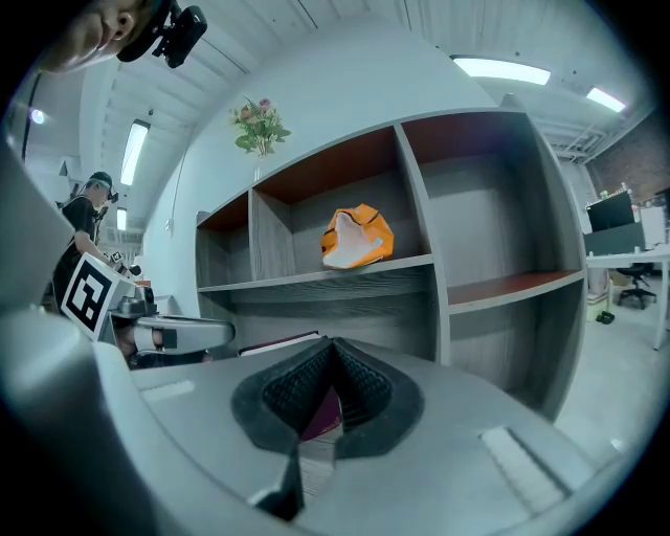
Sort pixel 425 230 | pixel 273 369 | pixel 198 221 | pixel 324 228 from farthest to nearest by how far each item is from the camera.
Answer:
pixel 198 221
pixel 324 228
pixel 425 230
pixel 273 369

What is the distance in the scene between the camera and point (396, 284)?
0.304 metres

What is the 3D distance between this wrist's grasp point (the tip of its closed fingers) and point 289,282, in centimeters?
16.6

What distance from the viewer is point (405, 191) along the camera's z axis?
29.3 centimetres

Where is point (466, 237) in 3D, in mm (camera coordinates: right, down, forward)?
(256, -53, 258)

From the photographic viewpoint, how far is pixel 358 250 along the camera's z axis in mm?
200

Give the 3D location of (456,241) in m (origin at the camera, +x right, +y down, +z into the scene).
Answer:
(0.237, -0.044, 0.266)

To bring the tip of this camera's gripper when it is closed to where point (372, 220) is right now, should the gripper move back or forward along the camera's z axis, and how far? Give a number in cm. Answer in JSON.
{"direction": "forward", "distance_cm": 11.1}

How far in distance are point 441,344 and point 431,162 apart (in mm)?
351

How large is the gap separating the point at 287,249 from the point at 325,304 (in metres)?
0.167

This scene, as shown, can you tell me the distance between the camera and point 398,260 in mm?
194

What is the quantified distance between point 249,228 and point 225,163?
24.74 inches

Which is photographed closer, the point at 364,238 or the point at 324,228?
the point at 364,238

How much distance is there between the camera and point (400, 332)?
30.5cm

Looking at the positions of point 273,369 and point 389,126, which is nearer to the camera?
point 273,369

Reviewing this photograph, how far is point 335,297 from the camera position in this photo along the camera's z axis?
0.358 meters

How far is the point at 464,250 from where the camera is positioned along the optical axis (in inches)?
10.23

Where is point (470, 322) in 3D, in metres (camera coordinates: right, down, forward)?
(0.268, 0.118, 0.250)

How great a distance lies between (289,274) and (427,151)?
0.411m

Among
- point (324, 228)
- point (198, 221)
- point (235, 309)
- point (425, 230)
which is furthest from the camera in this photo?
point (235, 309)

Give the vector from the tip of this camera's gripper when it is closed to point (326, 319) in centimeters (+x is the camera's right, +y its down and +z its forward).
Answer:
(-1.8, 8.4, 26.8)

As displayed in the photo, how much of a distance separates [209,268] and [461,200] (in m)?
0.726

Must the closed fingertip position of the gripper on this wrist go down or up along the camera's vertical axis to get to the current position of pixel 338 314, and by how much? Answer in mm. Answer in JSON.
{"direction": "down", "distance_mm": 66}

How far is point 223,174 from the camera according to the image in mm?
600

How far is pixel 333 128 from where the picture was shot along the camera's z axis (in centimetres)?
37.3

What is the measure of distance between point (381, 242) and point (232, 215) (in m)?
0.433

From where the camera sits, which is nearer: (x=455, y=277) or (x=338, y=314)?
(x=455, y=277)
